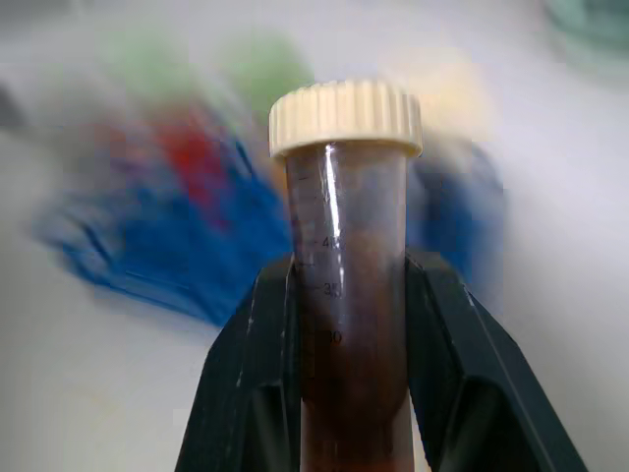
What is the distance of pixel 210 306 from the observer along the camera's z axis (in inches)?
8.04

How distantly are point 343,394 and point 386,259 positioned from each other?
2.9 cm

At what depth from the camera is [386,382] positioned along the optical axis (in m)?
0.08

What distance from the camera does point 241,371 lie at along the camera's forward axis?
0.06m

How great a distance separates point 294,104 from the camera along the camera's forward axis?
0.08 metres

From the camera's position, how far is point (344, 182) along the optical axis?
0.252 ft

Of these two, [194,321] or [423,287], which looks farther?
[194,321]

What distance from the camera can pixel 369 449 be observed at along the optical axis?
0.256ft

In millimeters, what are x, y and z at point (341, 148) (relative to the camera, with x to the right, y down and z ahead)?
(6, -17, 77)

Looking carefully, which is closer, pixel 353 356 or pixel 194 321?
pixel 353 356

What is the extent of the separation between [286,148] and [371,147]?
0.02 m

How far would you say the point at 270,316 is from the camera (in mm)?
69

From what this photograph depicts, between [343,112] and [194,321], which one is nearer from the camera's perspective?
[343,112]

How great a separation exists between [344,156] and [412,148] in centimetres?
1.7

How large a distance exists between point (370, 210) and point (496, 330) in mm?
31

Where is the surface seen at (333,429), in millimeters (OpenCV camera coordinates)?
(5, 40, 79)

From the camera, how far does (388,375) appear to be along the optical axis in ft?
0.26

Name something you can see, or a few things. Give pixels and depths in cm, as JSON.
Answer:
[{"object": "brown tube", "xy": [351, 284], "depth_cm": 7.7}]
